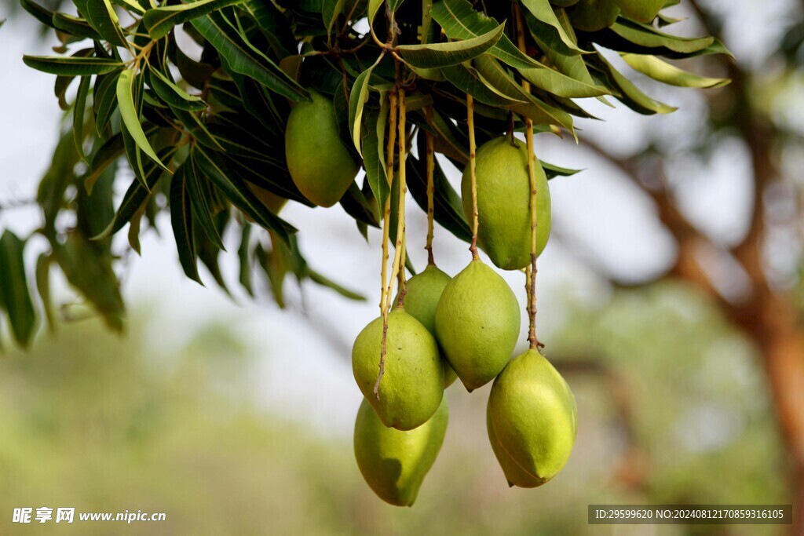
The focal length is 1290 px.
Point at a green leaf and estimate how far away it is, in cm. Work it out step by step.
Position in the image: (247, 58)
Edges: (196, 19), (308, 100)
Span in the image = √((308 - 196)² + (100 - 19)²) = 138 px
True span ≈ 10.2 cm
Distance = focal length × true span / span in the image = 1290 × 10.2 / 138 = 95.3 cm
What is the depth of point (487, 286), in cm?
91.0
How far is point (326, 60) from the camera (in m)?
0.99
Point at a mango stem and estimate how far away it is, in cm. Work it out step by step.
Position in the image: (473, 170)
Edges: (468, 93), (476, 259)
Span in the image = √((476 - 468)² + (259 - 93)²) = 166 px
True span ≈ 11.9 cm
Distance = focal length × true span / span in the image = 1290 × 11.9 / 166 = 92.5 cm
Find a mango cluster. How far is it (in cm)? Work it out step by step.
Position in the image: (465, 352)
Edges: (410, 503), (520, 143)
Span in the image = √((520 - 410)² + (503 - 143)²) = 376 px
True span ≈ 26.6 cm
Distance = focal length × true span / span in the image = 1290 × 26.6 / 376 = 91.3 cm
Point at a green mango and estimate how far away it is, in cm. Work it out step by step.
Position in the image: (531, 421)
Edges: (530, 349), (533, 486)
Span in the image = √((533 - 530)² + (486 - 349)²) = 137 px
True span ≈ 9.7 cm
Distance = focal length × true span / span in the image = 1290 × 9.7 / 137 = 91.3 cm
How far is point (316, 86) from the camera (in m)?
0.99
